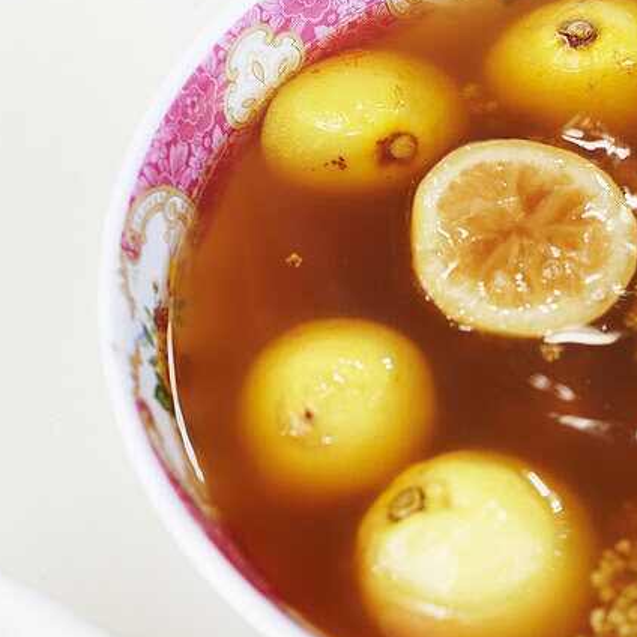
Input: For my lab report, what is the width of the lemon half slice at <520, 238> (m)? Digits only.
Output: 0.064
Input: Estimate the camera's range to the lemon half slice at <520, 238>. Use m. Digits only.
Output: 0.561
